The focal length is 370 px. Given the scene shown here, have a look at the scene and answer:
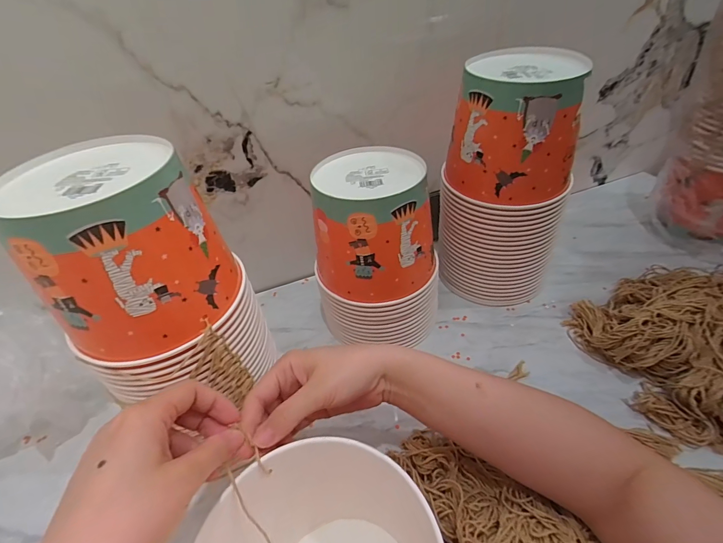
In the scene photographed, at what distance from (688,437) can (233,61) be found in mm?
634

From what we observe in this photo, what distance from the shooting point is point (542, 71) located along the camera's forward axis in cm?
41.5

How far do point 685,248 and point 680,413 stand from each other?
333 mm

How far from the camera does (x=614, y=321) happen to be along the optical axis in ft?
1.530

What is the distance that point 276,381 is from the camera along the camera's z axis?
31.5 cm

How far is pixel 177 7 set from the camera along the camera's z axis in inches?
15.18

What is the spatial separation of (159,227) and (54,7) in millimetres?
273

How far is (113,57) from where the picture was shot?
0.389 metres

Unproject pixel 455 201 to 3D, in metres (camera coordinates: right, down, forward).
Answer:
(0.124, -0.093, 0.492)

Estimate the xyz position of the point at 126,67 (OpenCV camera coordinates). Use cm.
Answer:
(-25.1, -21.7, 39.7)

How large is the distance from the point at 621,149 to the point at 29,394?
1.007m

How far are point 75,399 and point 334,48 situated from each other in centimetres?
53.1

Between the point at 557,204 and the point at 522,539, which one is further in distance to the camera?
the point at 557,204

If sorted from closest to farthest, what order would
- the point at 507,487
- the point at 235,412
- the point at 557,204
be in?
1. the point at 235,412
2. the point at 507,487
3. the point at 557,204

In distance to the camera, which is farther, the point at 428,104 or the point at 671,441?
the point at 428,104

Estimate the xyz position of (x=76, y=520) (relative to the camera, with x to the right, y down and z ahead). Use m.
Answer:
(-0.140, 0.122, 0.183)

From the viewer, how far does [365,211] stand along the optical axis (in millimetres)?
380

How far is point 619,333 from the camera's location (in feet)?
1.421

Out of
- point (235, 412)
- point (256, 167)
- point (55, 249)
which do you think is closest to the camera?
point (55, 249)

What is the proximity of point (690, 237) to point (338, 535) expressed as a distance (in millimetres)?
663

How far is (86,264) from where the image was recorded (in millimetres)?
254

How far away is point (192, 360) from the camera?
32.1 centimetres

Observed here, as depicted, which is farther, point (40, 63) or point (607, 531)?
point (40, 63)
